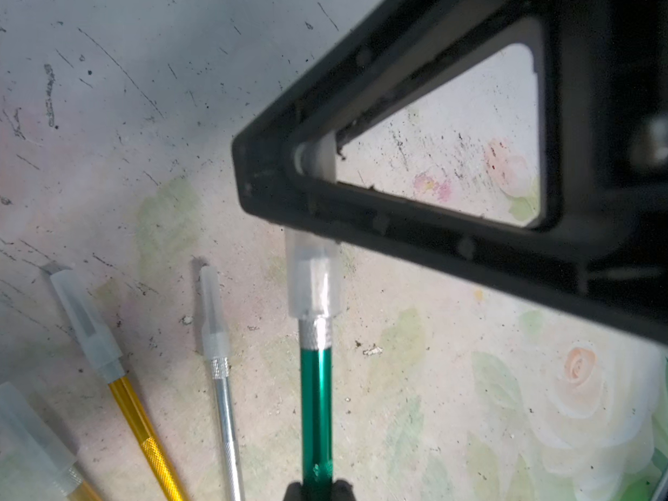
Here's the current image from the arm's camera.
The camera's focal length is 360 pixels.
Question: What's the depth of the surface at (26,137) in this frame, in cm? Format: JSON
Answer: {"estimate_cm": 15.2}

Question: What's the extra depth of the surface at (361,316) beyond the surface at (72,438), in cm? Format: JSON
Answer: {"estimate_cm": 5.7}

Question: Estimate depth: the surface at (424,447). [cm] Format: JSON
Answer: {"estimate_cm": 19.8}

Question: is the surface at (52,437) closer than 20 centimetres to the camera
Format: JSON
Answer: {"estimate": true}

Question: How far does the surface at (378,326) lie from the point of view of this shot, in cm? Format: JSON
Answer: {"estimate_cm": 19.9}

